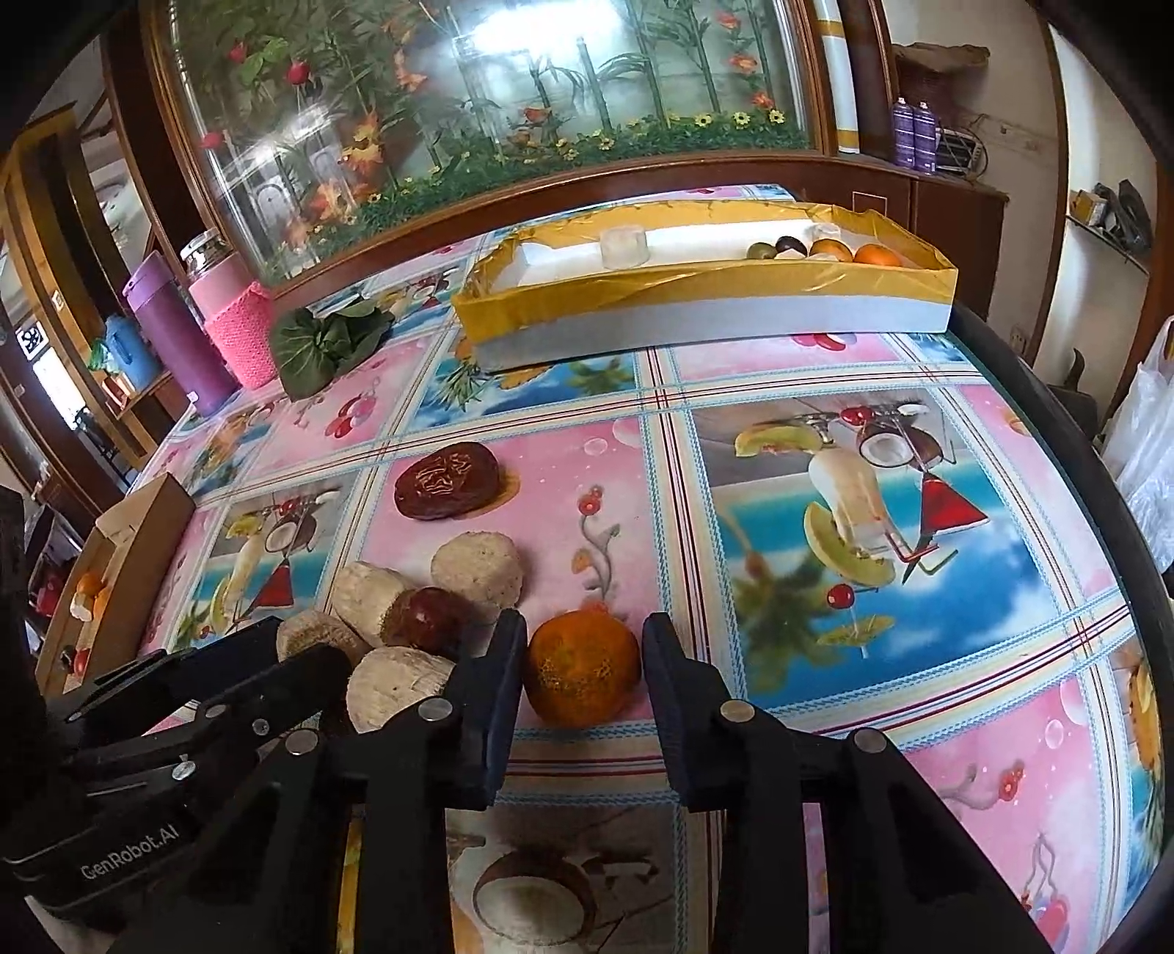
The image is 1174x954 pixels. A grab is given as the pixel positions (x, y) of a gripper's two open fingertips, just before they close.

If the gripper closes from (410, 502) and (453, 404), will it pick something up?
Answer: No

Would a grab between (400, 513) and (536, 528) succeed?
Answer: No

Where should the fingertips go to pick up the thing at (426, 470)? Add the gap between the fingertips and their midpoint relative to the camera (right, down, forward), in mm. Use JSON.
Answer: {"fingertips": [[372, 509], [547, 479]], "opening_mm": 83, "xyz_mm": [-53, -4, 181]}

